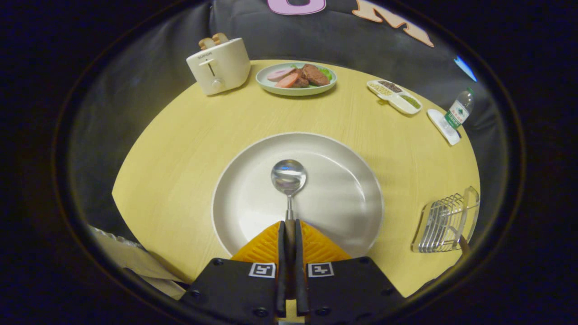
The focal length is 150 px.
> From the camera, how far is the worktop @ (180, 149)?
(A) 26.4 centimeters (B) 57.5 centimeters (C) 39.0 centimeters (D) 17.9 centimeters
(A)
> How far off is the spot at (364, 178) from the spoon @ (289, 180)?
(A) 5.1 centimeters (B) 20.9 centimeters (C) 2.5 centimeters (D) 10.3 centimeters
(D)
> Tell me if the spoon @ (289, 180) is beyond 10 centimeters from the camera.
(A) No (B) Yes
(B)
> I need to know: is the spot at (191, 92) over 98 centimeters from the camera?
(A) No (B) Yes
(A)
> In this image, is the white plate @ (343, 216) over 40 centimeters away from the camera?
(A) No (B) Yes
(A)
